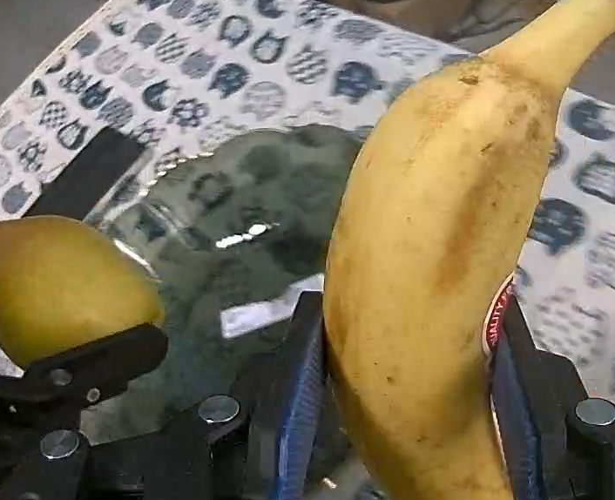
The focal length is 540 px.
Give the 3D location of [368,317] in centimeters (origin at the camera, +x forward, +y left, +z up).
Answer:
(9.5, -1.1, -1.2)

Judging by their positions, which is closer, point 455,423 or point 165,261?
point 455,423

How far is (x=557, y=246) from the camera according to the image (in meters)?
0.273

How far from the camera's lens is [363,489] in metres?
0.252

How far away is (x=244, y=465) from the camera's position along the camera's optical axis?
78 mm

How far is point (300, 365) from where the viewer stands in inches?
3.77

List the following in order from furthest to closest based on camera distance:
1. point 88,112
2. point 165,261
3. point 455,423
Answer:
point 88,112 > point 165,261 > point 455,423

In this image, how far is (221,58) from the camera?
473mm

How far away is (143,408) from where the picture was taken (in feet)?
1.065

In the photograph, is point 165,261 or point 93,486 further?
point 165,261

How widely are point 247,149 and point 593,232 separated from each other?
0.855 ft

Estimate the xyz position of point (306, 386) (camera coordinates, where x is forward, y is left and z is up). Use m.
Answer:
(0.094, 0.001, -0.024)

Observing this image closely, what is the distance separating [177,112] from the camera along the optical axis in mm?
466

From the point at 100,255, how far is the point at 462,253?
137 mm

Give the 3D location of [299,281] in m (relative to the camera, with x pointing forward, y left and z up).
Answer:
(0.341, 0.005, -0.020)

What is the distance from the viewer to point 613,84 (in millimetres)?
742

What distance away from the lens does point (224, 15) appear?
0.487 meters

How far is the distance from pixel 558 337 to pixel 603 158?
0.116 m

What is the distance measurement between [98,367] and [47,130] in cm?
43.9

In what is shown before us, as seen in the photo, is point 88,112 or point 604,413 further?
point 88,112

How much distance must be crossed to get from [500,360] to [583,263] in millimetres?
202

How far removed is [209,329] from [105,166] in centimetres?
19.5

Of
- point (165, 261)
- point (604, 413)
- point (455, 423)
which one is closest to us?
point (604, 413)
